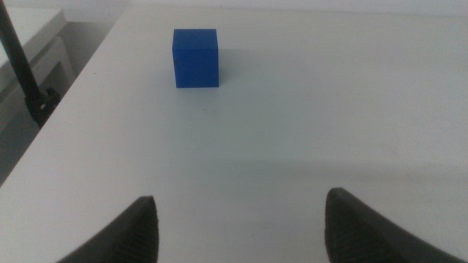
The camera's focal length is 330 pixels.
Aligning the claw with the blue cube in the gripper frame takes forty-eight millimetres left and twenty-seven millimetres up.
Looking down the gripper's axis, the fingertips are behind the blue cube by two hundred eighty-seven millimetres.
Measured left/right from the fingertips, the dark pole at 41,103 sits two hundred sixty-eight millimetres left.
